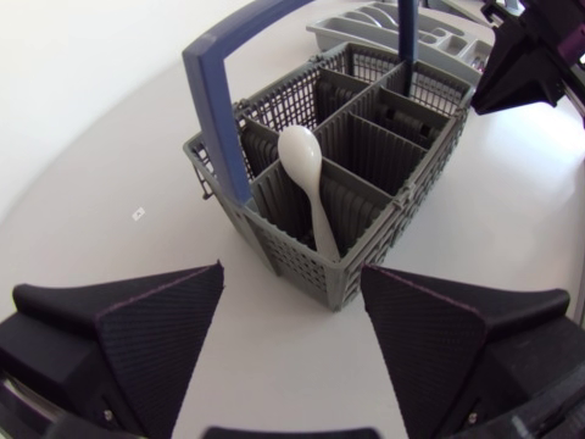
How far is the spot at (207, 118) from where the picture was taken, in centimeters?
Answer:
Close to 11.9 centimeters.
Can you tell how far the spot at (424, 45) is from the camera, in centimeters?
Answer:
I'd say 38.6 centimeters.
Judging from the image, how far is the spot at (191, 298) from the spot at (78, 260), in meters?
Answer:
I'd say 0.344 meters.
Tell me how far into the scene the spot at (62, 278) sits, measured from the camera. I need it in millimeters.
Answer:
The depth is 283 millimeters.
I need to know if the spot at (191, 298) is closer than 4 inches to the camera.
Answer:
yes
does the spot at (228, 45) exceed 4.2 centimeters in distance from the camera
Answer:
yes
